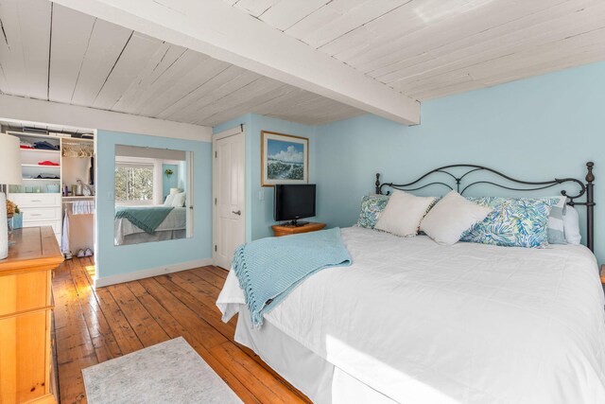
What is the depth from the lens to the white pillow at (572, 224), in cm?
226.8
